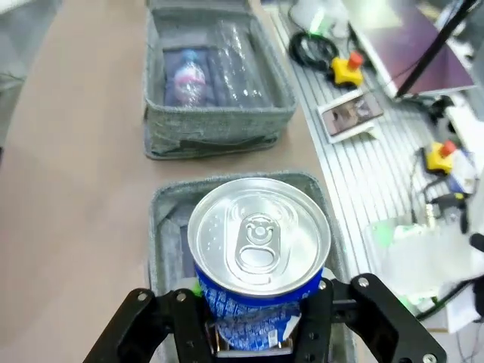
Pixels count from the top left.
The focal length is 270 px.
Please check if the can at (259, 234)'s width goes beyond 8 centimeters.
No.
